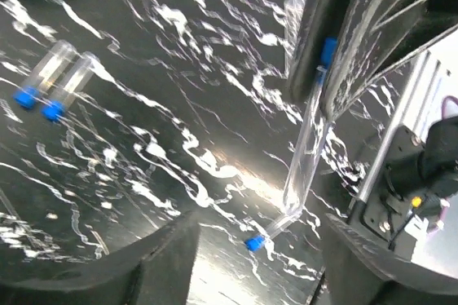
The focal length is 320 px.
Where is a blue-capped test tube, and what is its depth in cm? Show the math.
Location: (51, 66)
Opposite edges: (36, 67), (54, 82)
Size in the image = sqrt((54 - 36)^2 + (82 - 67)^2) = 23 px
Actual size: about 2.4 cm
Distance from the camera = focal length * actual size / size in the image = 320 * 2.4 / 23 = 33.4 cm
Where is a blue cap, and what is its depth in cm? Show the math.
Location: (26, 96)
Opposite edges: (19, 104), (35, 88)
Size in the image = sqrt((35 - 19)^2 + (104 - 88)^2) = 23 px
Actual size: about 2.3 cm
Distance from the camera = focal length * actual size / size in the image = 320 * 2.3 / 23 = 32.0 cm
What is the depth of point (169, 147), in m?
0.370
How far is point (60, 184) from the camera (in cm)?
31.6
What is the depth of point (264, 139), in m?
0.425
